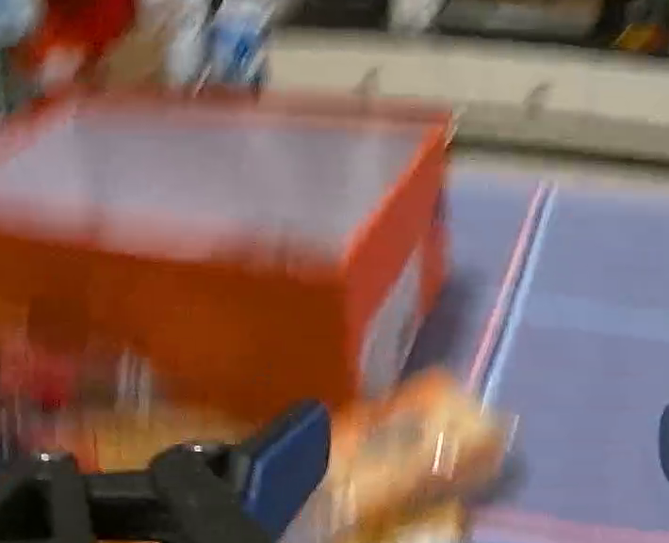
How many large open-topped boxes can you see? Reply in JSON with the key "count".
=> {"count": 1}
For point (503, 39) and point (15, 160), whose distance to the camera is larger?
=> Point (503, 39).
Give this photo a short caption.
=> Blurry view of an orange box beside a gripper
Is the distance from the camera to point (352, 163) greater than the distance to the orange packet at (407, 463)?
=> Yes.
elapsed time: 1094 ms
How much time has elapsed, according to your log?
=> The elapsed time is 1094 ms.
Is point (90, 413) less than 0.1 m from the camera?
=> No.
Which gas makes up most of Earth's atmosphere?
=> Nitrogen
What is the depth value of point (608, 141) in m?
=> Approximately 1.457 m.
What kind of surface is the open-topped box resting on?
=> It is resting on a bluish-purple surface with pink and light blue stripes.
